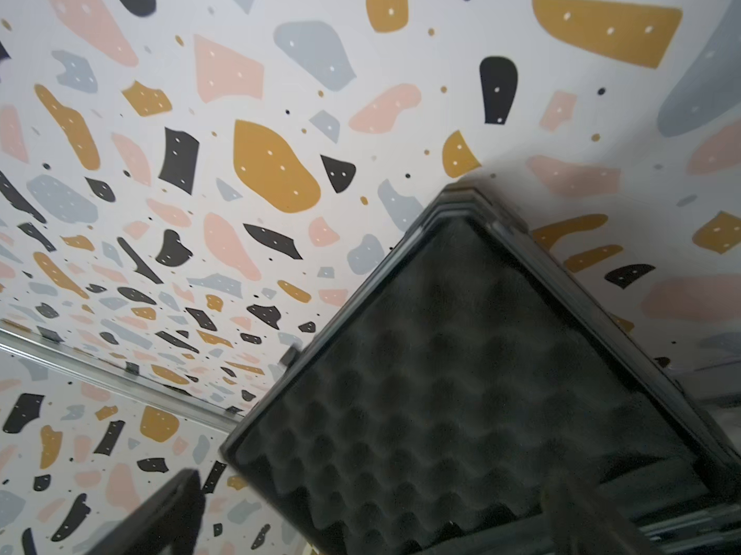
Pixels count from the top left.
From the lens, the foam at [449, 357] is about 22.0 centimetres away.
The lateral move that lines the hand up with the foam at [449, 357] is 4.5 centimetres to the right.
